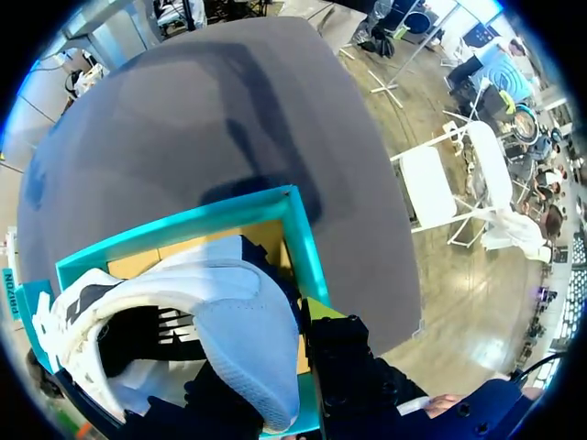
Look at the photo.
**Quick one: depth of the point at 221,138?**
11.7 in

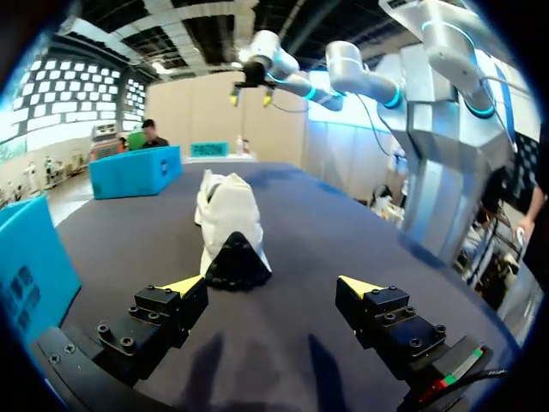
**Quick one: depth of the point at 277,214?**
16.6 in

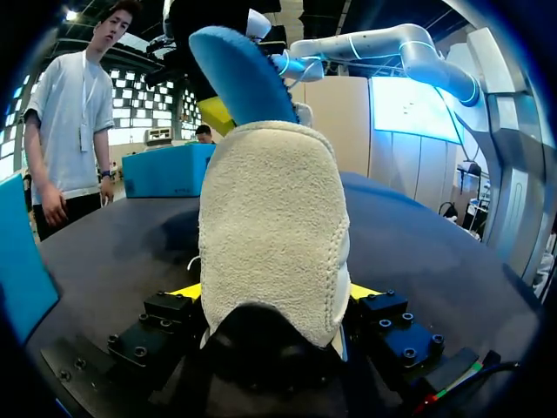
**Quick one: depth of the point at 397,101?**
54.1 in

